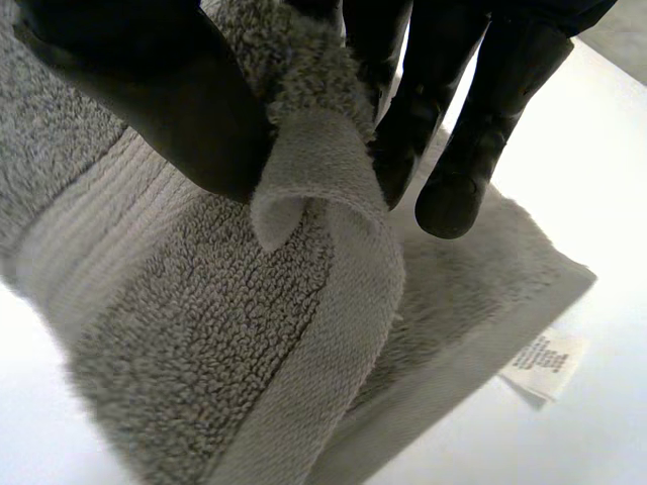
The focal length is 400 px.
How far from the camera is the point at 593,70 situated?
0.471m

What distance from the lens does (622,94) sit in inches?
17.51
